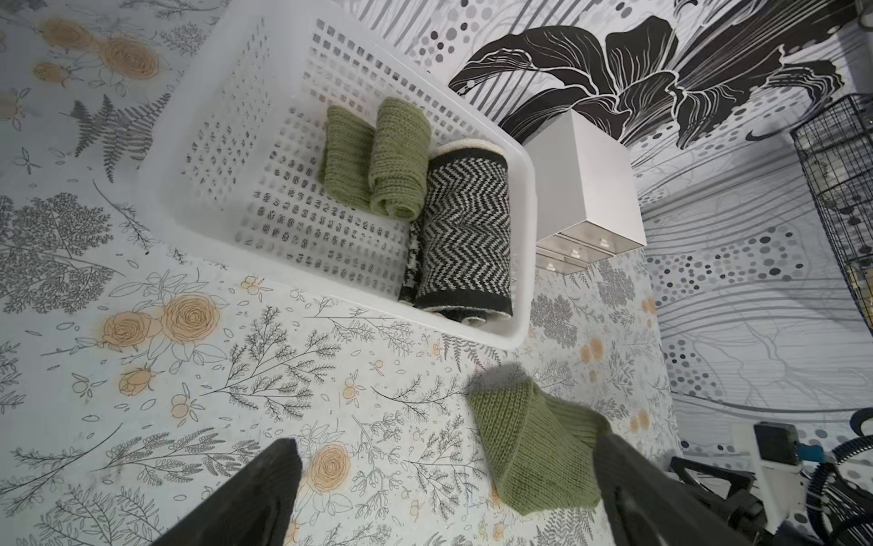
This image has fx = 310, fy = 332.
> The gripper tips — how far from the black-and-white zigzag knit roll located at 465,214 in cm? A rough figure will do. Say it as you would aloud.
Twenty-nine centimetres.
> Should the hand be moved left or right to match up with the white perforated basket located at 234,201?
Left.
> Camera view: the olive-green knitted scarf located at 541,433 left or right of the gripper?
Right.
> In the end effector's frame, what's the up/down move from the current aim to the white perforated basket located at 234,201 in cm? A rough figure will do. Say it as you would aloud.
Up: one centimetre.
